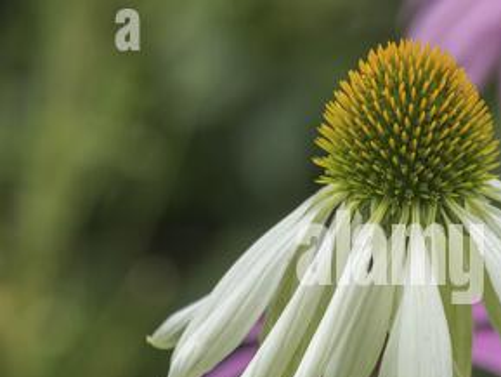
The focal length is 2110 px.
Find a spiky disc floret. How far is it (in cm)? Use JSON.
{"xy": [408, 131], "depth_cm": 36.8}
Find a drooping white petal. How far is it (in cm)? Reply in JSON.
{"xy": [423, 363], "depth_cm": 32.4}
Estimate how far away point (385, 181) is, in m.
0.362
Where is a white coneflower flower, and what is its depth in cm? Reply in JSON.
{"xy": [409, 318], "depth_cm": 32.7}
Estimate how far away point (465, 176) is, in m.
0.368
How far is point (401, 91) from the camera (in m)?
0.367
